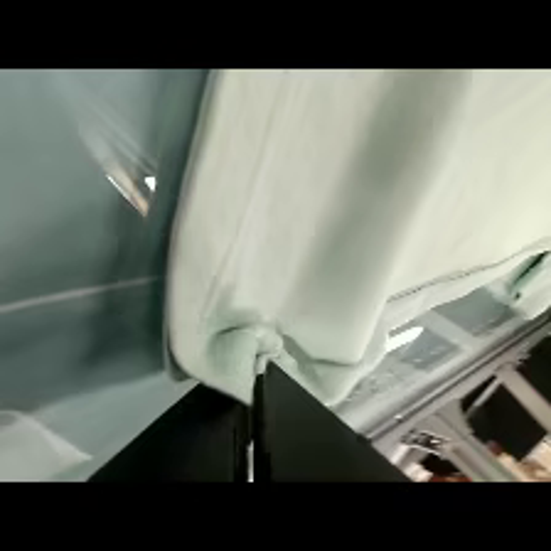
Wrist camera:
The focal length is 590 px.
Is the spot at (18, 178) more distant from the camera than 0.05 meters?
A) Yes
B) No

A)

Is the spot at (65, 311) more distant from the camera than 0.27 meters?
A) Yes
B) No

B)

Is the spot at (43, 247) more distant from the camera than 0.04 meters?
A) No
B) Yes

B)

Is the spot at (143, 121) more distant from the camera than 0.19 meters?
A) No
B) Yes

A)

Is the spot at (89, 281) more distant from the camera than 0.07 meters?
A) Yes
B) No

A)

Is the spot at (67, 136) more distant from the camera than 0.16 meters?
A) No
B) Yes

A)

